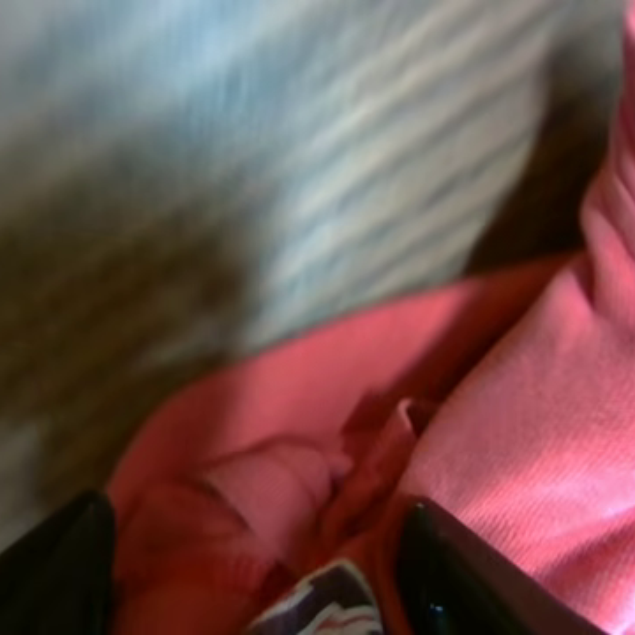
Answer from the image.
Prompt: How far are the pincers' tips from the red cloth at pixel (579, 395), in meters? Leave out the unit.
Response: 0.060

